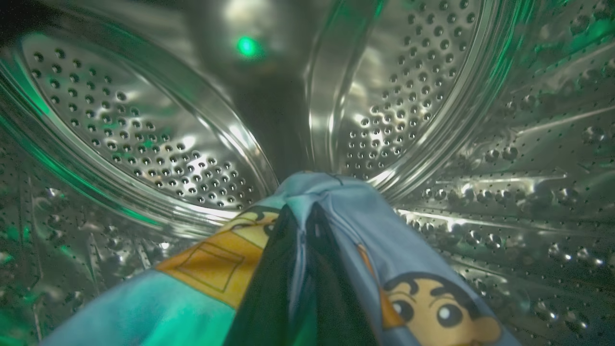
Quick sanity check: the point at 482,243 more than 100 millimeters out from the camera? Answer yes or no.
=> Yes.
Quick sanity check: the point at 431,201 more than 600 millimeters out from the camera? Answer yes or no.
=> No.
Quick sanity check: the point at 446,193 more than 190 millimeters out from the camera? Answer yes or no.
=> Yes.
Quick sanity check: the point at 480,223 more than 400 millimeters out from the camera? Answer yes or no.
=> No.
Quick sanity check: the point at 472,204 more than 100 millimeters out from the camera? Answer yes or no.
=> Yes.
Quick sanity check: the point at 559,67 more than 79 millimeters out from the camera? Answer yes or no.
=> Yes.
